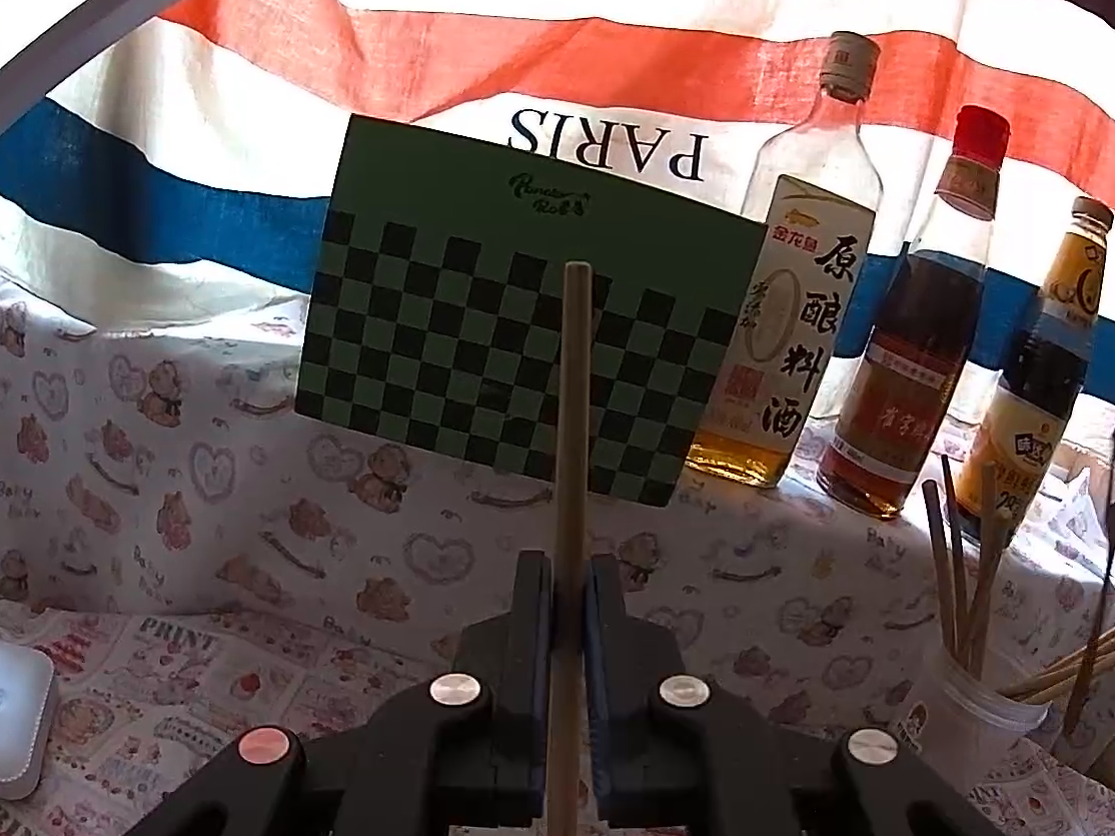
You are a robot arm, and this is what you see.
Question: Is a small leftward camera yaw a good way to centre the printed desk cloth near (152, 689)?
Answer: Yes.

Question: So that the arms' paths don't cross, which object should the right-hand arm in the image handle, the cooking wine bottle near (898, 399) or the wooden chopstick near (570, 558)?
Answer: The cooking wine bottle.

Question: Which direction, left or right from the camera's perspective, does the cooking wine bottle near (898, 399) travel if someone pushes it directly away from the wooden chopstick near (570, 558)?
Answer: Right.

